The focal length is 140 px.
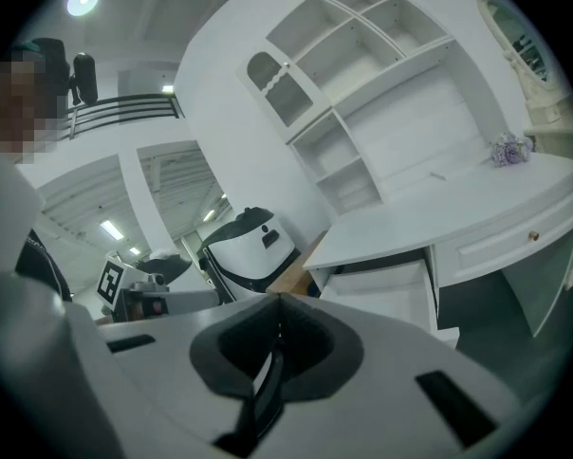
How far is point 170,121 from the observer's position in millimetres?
1302

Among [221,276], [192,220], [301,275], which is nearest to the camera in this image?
[301,275]

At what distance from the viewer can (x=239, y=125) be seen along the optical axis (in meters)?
1.087

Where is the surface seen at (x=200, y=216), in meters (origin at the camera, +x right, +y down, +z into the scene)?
(-3.429, -0.499, 5.175)

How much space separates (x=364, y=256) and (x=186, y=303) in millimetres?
396

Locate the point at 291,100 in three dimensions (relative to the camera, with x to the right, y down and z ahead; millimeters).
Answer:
(32, -637, 558)

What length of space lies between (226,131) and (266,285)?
1.465m

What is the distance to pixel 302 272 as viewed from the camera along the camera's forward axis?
64.3 centimetres

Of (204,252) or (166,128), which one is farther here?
(166,128)

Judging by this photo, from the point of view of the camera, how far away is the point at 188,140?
1452 mm

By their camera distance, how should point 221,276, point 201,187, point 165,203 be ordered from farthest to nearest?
point 201,187
point 165,203
point 221,276

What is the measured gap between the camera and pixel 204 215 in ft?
17.143

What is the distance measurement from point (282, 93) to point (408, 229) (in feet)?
2.669

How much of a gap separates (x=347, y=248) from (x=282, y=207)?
2.813 feet

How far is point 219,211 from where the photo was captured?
17.274 feet

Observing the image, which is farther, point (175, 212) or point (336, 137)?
point (175, 212)

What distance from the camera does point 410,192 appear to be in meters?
0.542

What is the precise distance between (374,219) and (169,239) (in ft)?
5.056

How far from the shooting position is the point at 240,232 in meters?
0.818

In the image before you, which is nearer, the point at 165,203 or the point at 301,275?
the point at 301,275

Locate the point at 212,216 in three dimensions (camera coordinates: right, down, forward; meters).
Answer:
(-3.006, -0.515, 5.436)

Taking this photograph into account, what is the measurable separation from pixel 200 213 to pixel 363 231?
5.806 metres

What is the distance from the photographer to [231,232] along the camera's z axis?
0.813m
